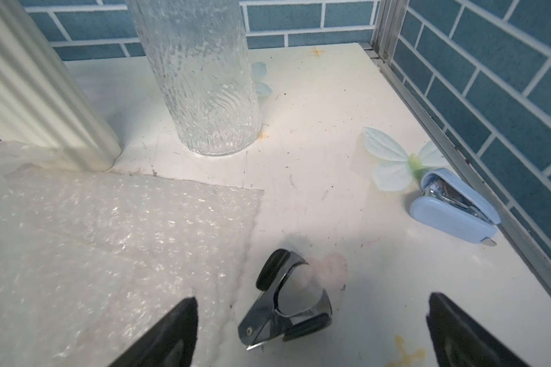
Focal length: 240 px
**What is the forward (approach-axis) distance from the jaw tips to the staple remover at pixel (267, 315)? Measure in cm.**
2.8

**What is the two-direction offset between the gripper axis and the staple remover at pixel (267, 315)? Measure in cm.**
left 2.4 and down 4.9

